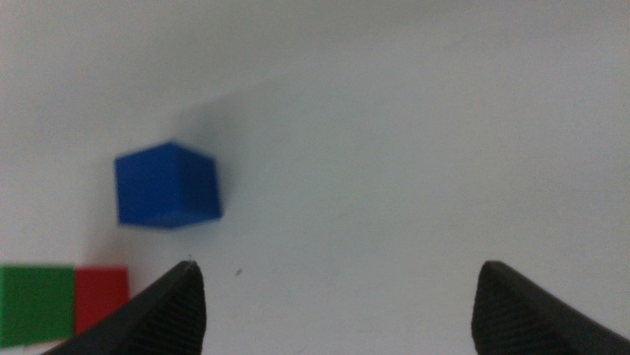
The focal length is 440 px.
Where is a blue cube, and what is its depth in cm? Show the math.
Location: (165, 184)
Opposite edges: (116, 189), (217, 181)
Size in the image = sqrt((217 - 116)^2 + (189 - 181)^2) = 101 px
Physical size ≈ 7.0 cm
Distance from the camera = focal length * physical size / size in the image = 440 * 7.0 / 101 = 30.5 cm
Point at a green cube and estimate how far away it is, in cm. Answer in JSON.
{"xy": [34, 302], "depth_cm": 26.1}
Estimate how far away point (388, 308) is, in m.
0.281
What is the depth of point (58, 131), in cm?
42.1
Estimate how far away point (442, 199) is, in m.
0.284
